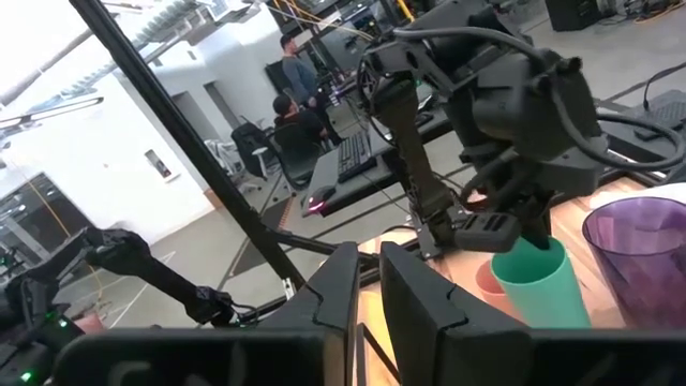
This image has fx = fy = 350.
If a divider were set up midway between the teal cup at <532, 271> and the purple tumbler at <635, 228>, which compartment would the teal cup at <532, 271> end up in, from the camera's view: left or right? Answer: left
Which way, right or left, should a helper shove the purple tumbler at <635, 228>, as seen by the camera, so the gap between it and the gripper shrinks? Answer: left
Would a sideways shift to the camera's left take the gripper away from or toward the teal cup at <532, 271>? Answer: away from
